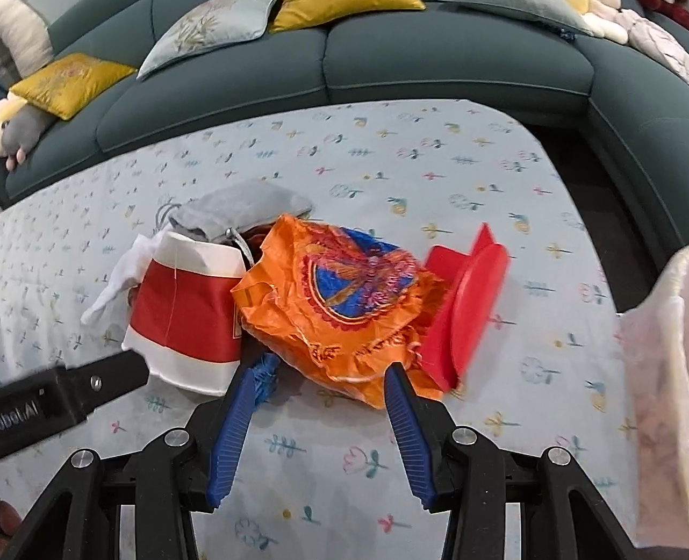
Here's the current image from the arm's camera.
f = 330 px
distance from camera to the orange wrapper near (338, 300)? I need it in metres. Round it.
about 0.19 m

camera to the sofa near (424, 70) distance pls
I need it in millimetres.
about 617 mm

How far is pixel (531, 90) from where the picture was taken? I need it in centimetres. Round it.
about 61 cm

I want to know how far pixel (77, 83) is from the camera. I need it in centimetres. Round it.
about 76 cm

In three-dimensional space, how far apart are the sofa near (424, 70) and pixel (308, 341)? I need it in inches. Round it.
about 28 in

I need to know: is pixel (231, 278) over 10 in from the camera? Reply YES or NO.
NO

